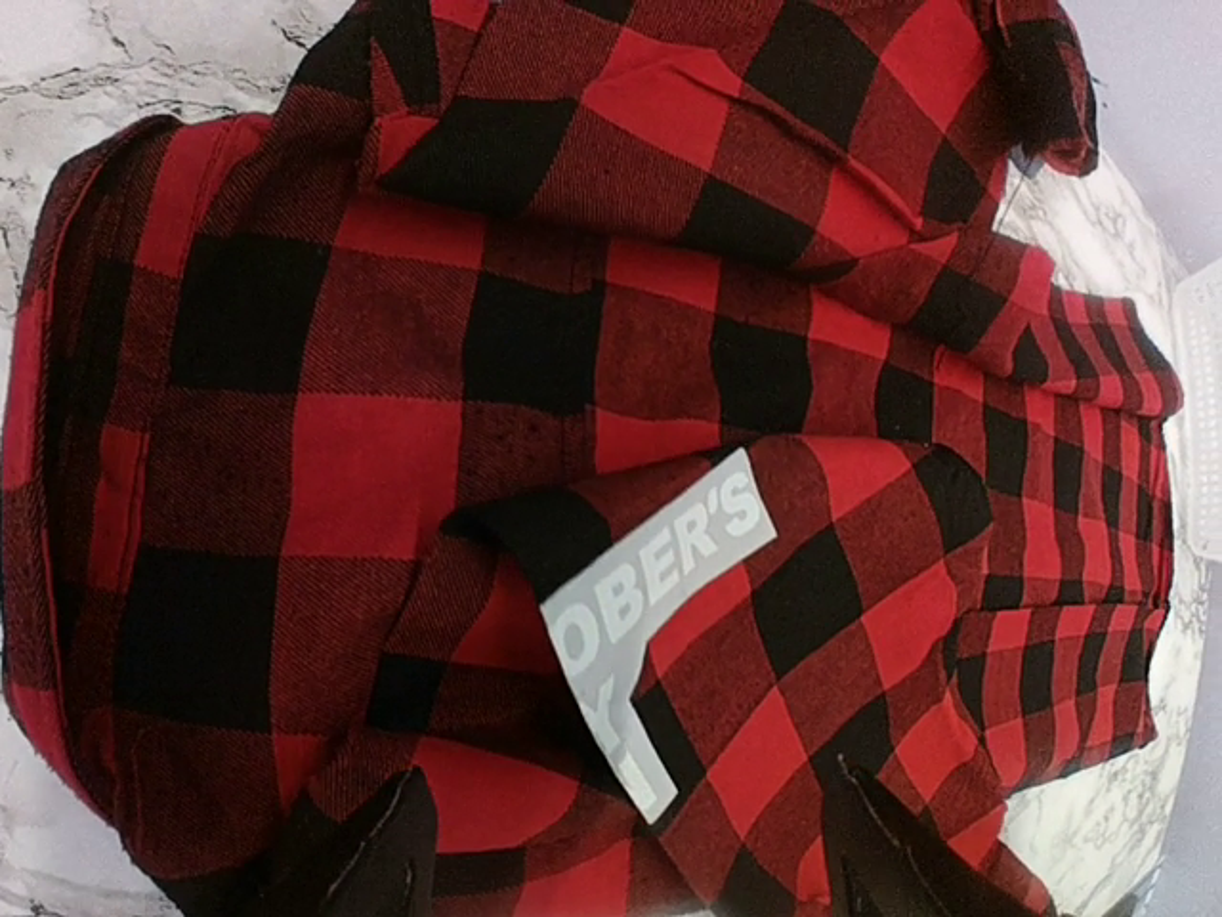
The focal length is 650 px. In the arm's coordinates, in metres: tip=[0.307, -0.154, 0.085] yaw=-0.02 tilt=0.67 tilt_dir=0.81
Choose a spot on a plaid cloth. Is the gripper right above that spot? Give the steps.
Plaid cloth: pixel (371, 352)
Where the gripper would land: (510, 703)
Error right in the image ≈ -0.032 m
Error up in the image ≈ 0.084 m
Image right, in the arm's axes = (cos(yaw), sin(yaw)) = (cos(-0.02), sin(-0.02)) = (1.000, -0.020)
Image up, in the arm's axes = (-sin(yaw), cos(yaw)) = (0.020, 1.000)
Move = error right · image right + error up · image up = -0.032 · (1.000, -0.020) + 0.084 · (0.020, 1.000) = (-0.030, 0.085) m
Goal = tip + move = (0.307, -0.154) + (-0.030, 0.085) = (0.277, -0.069) m
Distance to move = √((-0.030)² + 0.085²) = 0.090 m
Lined up (within 0.02 m)? 0.090 ≥ 0.02, so no
